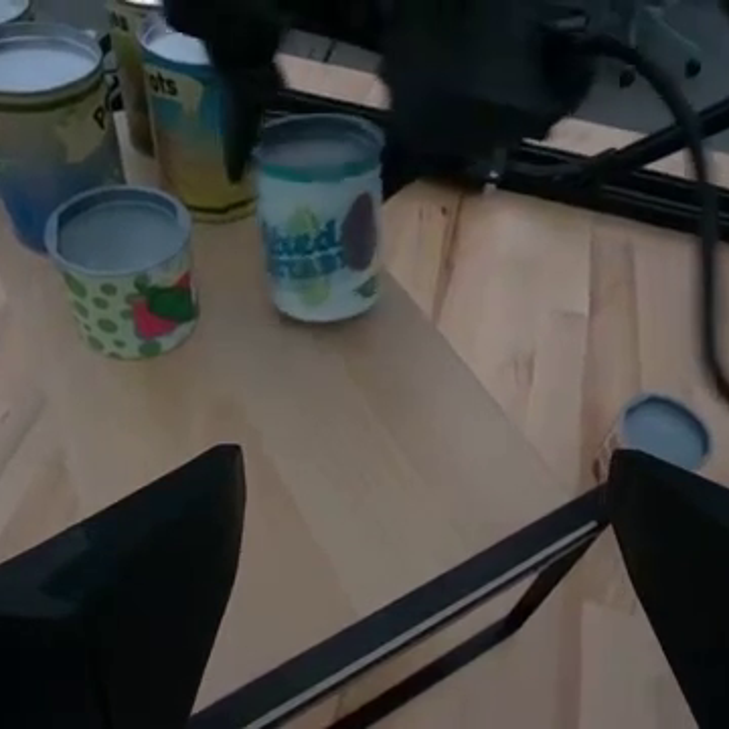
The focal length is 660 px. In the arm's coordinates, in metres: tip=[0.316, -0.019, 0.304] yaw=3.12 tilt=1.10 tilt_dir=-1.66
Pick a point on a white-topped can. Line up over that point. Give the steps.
White-topped can: pixel (320, 148)
Going straight down, the gripper lands: below the picture
Error right in the picture ≈ -0.030 m
Error up in the picture ≈ 0.225 m
Picture right, in the arm's axes = (cos(yaw), sin(yaw)) = (cos(3.12), sin(3.12)) = (-1.000, 0.022)
Picture up, in the arm's axes = (-sin(yaw), cos(yaw)) = (-0.022, -1.000)
Move = error right × picture right + error up × picture up = -0.030 × (-1.000, 0.022) + 0.225 × (-0.022, -1.000) = (0.025, -0.226) m
Target = tip + move = (0.316, -0.019) + (0.025, -0.226) = (0.341, -0.245) m
Length of the move = √(0.025² + (-0.226)²) = 0.227 m
Lined up before the move (within 0.02 m)? 0.227 ≥ 0.02, so no
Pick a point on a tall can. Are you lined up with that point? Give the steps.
Tall can: pixel (23, 63)
Going straight down, the gripper lands: below the picture
Error right in the picture ≈ -0.171 m
Error up in the picture ≈ 0.251 m
Picture right, in the arm's axes = (cos(yaw), sin(yaw)) = (cos(3.12), sin(3.12)) = (-1.000, 0.022)
Picture up, in the arm's axes = (-sin(yaw), cos(yaw)) = (-0.022, -1.000)
Move = error right × picture right + error up × picture up = -0.171 × (-1.000, 0.022) + 0.251 × (-0.022, -1.000) = (0.165, -0.255) m
Target = tip + move = (0.316, -0.019) + (0.165, -0.255) = (0.481, -0.274) m
Length of the move = √(0.165² + (-0.255)²) = 0.304 m
Lined up (within 0.02 m)? 0.304 ≥ 0.02, so no
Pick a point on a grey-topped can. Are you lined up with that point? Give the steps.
Grey-topped can: pixel (118, 235)
Going straight down, the gripper lands: below the picture
Error right in the picture ≈ -0.119 m
Error up in the picture ≈ 0.192 m
Picture right, in the arm's axes = (cos(yaw), sin(yaw)) = (cos(3.12), sin(3.12)) = (-1.000, 0.022)
Picture up, in the arm's axes = (-sin(yaw), cos(yaw)) = (-0.022, -1.000)
Move = error right × picture right + error up × picture up = -0.119 × (-1.000, 0.022) + 0.192 × (-0.022, -1.000) = (0.115, -0.195) m
Target = tip + move = (0.316, -0.019) + (0.115, -0.195) = (0.431, -0.214) m
Length of the move = √(0.115² + (-0.195)²) = 0.226 m
Lined up (within 0.02 m)? 0.226 ≥ 0.02, so no
